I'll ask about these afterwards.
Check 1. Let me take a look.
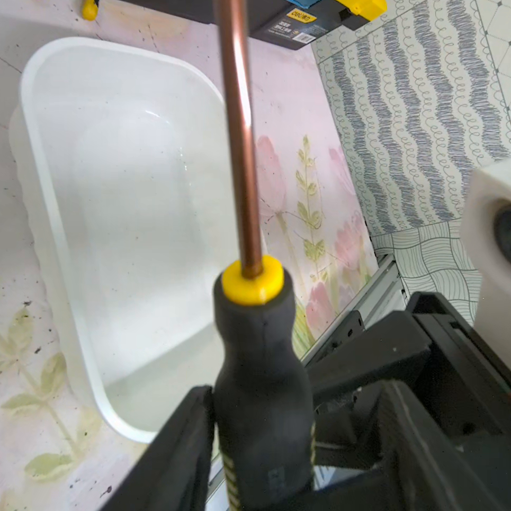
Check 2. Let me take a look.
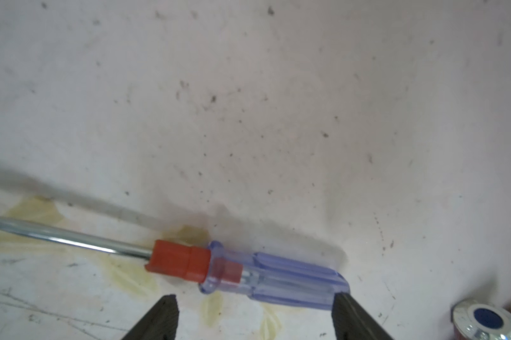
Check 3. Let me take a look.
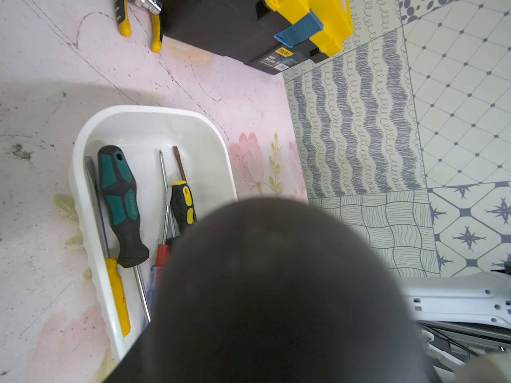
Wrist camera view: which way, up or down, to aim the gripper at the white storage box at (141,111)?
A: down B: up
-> B
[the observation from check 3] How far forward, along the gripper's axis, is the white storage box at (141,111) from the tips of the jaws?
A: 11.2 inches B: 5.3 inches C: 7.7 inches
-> B
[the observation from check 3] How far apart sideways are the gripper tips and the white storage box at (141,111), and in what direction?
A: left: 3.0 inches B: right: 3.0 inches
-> A
